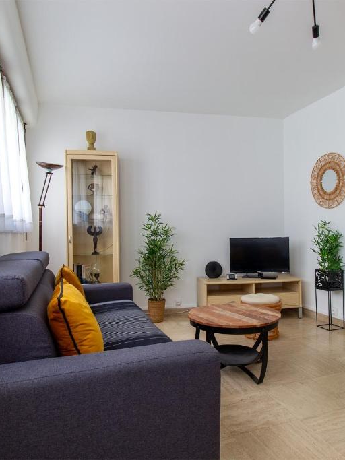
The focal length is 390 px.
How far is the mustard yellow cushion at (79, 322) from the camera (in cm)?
160.1
